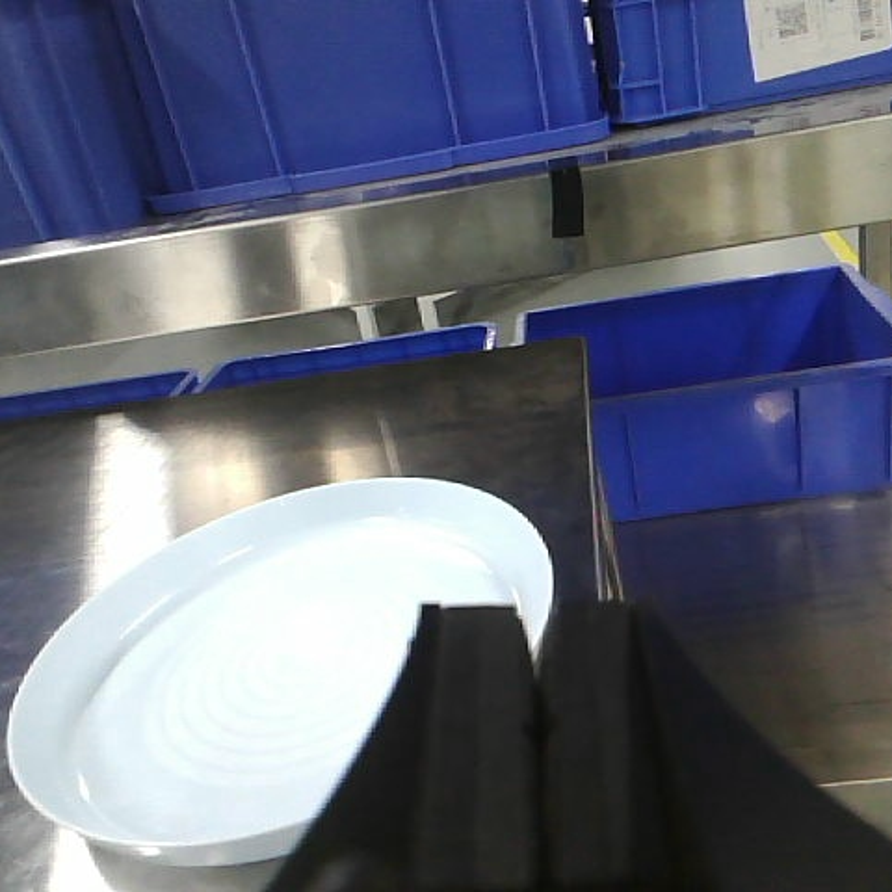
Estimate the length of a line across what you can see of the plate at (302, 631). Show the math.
Physical size ≈ 18.1 cm
Edge pixels: (67, 826), (475, 489)
Size in pixels = √((475 - 67)² + (826 - 489)²) = 529 px
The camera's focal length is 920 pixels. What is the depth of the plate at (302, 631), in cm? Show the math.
Depth = focal length × physical size / size in pixels = 920 × 18.1 / 529 = 31.5 cm
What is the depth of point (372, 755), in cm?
8.8
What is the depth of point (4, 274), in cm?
55.0
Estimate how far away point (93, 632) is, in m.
0.353
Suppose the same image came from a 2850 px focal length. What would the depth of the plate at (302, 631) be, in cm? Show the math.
Depth = focal length × physical size / size in pixels = 2850 × 18.1 / 529 = 97.5 cm
